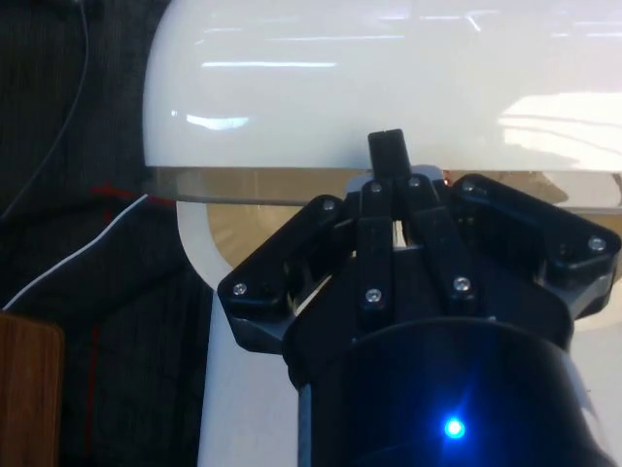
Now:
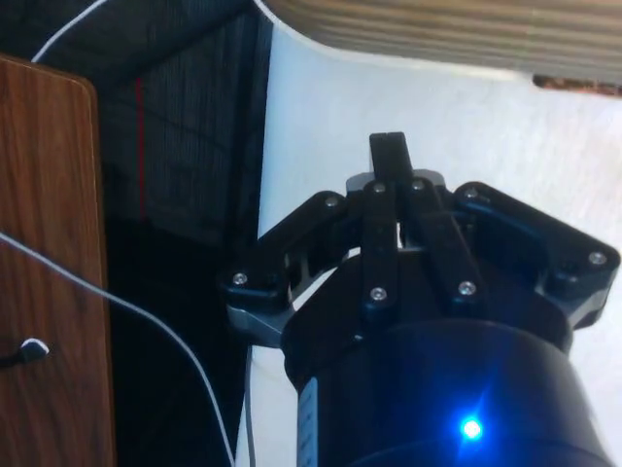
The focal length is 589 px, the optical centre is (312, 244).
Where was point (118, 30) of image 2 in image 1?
[80, 280]
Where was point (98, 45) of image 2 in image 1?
[60, 293]
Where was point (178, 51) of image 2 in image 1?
[134, 299]
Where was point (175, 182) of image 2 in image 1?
[122, 415]
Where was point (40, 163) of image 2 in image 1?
[8, 399]
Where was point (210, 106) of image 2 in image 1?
[160, 341]
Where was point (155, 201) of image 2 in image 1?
[100, 437]
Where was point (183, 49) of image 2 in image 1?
[138, 297]
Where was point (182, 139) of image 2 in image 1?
[131, 373]
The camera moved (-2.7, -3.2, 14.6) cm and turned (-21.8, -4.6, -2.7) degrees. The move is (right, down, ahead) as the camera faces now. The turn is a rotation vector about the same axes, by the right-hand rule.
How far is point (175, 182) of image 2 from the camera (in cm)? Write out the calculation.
Same point in image 1: (122, 415)
Lens distortion: small
Corrected for the turn = (122, 415) rotated by (21.8, 4.6, 2.7) degrees = (176, 177)
Shift in y = 177 − 182 = -5 px, too small to triangulate
Estimated depth ≈ 153.3 cm
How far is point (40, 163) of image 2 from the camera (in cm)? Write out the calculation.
Same point in image 1: (8, 399)
Lens distortion: small
Corrected for the turn = (8, 399) rotated by (21.8, 4.6, 2.7) degrees = (70, 157)
Shift in x = 70 − 40 = 30 px
Pixels from centre = 70 − 312 = -242 px
Depth = (focal length × move right − pixels from centre × move ahead) / shift = (589 × (-2.7) − (-242) × 14.6) / 30 = (-1590.3 − (-3533.2)) / 30 = 1942.9 / 30 = 64.8 cm
